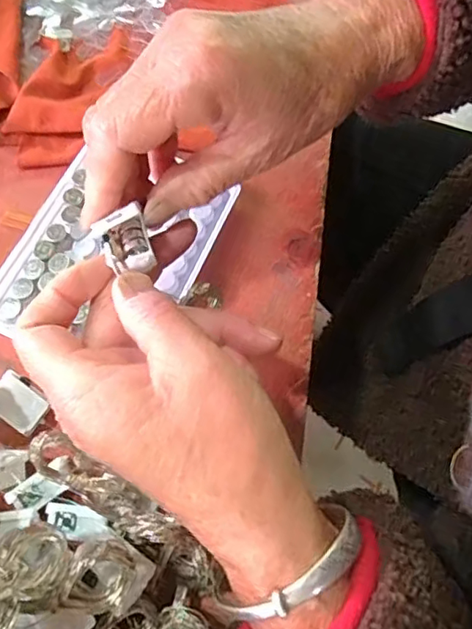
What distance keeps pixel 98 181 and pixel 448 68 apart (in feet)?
0.506

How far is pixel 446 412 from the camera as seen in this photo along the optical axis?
1.067 ft

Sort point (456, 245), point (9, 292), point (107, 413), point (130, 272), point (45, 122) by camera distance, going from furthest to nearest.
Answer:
1. point (456, 245)
2. point (45, 122)
3. point (9, 292)
4. point (130, 272)
5. point (107, 413)

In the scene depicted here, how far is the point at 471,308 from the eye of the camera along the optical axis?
309mm

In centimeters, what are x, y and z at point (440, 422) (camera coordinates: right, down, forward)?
(11.4, 5.8, 32.7)

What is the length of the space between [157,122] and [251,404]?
0.336ft

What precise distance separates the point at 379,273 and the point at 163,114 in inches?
9.60

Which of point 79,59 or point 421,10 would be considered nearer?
point 421,10

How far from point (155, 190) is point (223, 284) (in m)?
0.088

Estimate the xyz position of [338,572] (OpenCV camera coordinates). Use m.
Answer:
(0.032, 0.082, 0.193)

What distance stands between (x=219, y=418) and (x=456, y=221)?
0.271 m

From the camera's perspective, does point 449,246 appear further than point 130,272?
Yes

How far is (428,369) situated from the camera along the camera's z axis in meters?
0.342

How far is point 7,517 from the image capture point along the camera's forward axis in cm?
23.2

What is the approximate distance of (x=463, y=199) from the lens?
38.4cm

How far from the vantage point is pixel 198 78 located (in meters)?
0.184

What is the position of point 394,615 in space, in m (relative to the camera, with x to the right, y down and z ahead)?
(0.049, 0.092, 0.188)

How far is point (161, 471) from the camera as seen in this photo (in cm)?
18.3

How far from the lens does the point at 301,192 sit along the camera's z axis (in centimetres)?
31.8

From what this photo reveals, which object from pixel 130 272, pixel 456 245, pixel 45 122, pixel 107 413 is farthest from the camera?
pixel 456 245

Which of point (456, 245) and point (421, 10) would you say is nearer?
point (421, 10)

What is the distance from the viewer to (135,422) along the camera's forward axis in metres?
0.182

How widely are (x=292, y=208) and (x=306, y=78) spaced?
0.113m
